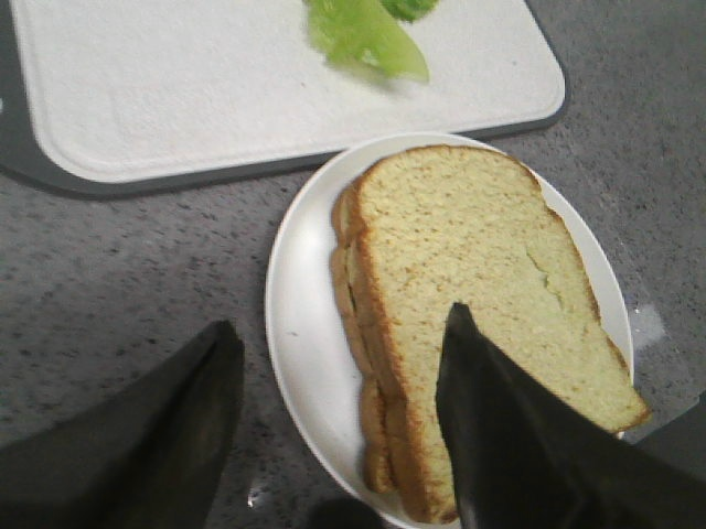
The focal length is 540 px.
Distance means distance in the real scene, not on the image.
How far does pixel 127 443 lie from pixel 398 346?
13.7 cm

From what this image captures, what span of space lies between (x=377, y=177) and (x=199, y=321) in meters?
0.09

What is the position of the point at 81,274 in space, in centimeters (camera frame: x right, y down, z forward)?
(-10.3, 1.3, 20.7)

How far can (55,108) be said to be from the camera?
0.22 metres

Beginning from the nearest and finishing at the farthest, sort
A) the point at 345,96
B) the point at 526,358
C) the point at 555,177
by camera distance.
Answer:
the point at 526,358
the point at 345,96
the point at 555,177

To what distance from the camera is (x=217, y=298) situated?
0.726 feet

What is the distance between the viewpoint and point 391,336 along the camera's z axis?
198mm

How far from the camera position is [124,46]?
0.24m

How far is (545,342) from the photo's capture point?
0.737ft

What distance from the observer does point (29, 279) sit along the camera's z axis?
0.655 feet

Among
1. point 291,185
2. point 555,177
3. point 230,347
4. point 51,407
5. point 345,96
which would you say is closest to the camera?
point 230,347

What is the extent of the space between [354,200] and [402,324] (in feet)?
0.18

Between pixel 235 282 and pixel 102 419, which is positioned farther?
pixel 235 282

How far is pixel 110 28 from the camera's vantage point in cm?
24.5

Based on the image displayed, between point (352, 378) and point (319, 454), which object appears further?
point (352, 378)

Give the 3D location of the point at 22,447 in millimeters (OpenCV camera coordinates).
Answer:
(-41, 26, 68)

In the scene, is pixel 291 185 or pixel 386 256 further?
pixel 291 185

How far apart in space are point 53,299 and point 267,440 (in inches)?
3.74

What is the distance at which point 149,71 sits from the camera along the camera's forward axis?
0.800ft

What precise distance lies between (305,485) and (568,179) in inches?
9.02

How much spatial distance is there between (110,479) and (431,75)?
282 millimetres

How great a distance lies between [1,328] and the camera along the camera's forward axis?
0.19 m

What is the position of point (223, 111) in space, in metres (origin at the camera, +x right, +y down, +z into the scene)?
(-0.060, -0.059, 0.249)
